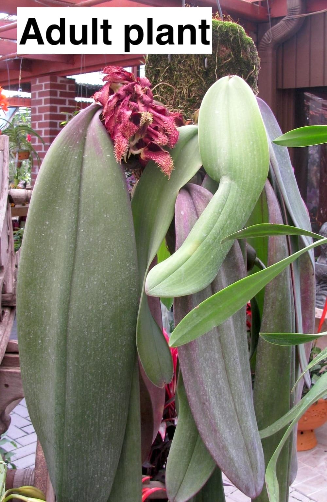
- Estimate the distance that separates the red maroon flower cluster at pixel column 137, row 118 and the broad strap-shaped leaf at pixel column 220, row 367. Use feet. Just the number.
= 1.5
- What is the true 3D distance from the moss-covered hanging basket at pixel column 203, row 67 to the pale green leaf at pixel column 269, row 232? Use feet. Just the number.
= 1.7
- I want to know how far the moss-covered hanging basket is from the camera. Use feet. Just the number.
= 5.3
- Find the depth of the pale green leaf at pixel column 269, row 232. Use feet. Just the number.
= 4.1
